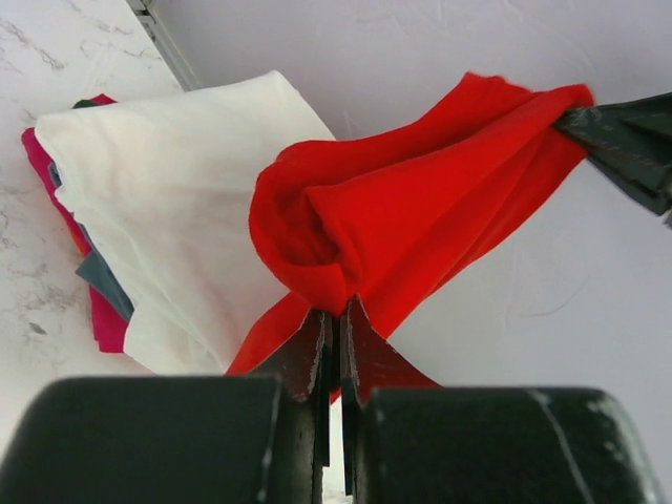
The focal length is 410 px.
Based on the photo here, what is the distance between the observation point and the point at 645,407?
0.479 m

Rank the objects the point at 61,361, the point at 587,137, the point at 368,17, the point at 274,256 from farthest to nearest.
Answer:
the point at 368,17 → the point at 61,361 → the point at 587,137 → the point at 274,256

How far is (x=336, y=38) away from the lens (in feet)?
1.522

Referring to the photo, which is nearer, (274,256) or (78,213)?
(274,256)

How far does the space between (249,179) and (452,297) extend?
0.326 m

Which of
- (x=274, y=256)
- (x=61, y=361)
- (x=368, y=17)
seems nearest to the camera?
(x=274, y=256)

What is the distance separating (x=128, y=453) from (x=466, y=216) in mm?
189

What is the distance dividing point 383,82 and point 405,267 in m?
0.350

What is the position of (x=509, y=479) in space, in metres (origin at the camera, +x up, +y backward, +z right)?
(-0.016, -0.029, 0.012)

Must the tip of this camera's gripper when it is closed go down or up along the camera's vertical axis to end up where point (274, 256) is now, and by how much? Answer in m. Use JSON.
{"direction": "up", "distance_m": 0.018}

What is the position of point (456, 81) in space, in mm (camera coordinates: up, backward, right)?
(178, -423, 118)

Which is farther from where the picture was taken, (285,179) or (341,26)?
(341,26)

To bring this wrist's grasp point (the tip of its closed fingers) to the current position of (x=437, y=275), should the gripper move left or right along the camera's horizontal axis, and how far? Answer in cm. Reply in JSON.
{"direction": "right", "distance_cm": 4.3}

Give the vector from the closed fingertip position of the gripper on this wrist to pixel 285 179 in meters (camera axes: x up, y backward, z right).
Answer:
(0.046, -0.001, -0.019)

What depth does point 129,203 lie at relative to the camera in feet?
0.839

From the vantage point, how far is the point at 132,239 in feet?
0.820

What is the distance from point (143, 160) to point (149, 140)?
1.8 cm

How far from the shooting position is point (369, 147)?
0.630ft

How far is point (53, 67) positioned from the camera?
1.302 ft

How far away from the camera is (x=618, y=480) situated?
29mm

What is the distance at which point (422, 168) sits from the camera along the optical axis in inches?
6.90

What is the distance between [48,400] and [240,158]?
31.6 cm

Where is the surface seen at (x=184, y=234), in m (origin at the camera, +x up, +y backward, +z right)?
(0.012, -0.271, -0.104)

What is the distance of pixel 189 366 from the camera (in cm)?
28.1

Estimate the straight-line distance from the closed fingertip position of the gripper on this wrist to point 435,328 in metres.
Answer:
0.454

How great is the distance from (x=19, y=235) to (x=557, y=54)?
0.492m

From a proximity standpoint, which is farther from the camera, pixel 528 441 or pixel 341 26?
pixel 341 26
